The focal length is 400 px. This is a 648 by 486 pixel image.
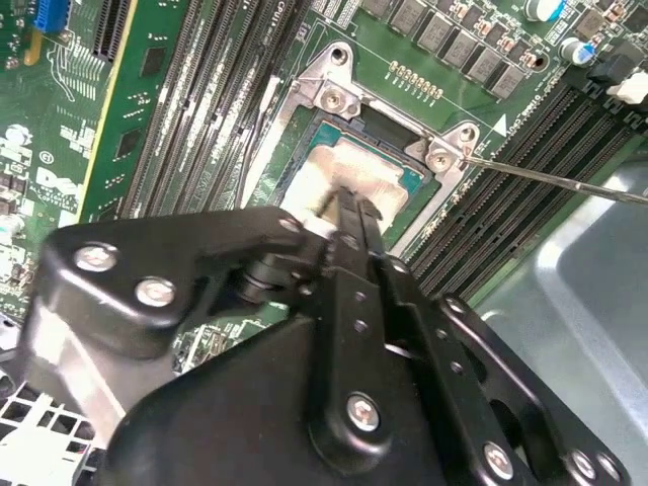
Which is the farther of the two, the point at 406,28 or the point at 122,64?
the point at 406,28

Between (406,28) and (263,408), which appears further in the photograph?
(406,28)

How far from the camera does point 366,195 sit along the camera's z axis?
6.16 inches

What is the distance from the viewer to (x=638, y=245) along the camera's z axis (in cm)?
14.5

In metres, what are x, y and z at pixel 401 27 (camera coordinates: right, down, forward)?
(0.026, -0.069, 0.128)

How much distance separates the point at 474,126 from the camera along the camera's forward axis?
0.147m

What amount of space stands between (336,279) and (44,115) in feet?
0.432

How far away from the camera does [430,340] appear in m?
0.090

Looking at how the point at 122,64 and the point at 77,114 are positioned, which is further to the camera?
the point at 77,114

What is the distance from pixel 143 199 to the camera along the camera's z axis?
16.4cm

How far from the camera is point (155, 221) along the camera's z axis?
8.6 cm

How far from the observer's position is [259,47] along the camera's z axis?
0.438 ft

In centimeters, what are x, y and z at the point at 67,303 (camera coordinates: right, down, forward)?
(-4.0, 1.0, 6.3)

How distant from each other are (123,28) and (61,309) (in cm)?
9.8

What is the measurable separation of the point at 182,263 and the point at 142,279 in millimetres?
10

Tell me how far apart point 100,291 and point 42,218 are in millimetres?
141

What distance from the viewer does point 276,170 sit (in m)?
0.157

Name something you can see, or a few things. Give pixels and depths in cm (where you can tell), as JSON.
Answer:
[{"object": "cpu", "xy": [349, 172], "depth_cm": 15.2}, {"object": "thin metal lever rod", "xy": [552, 179]}]
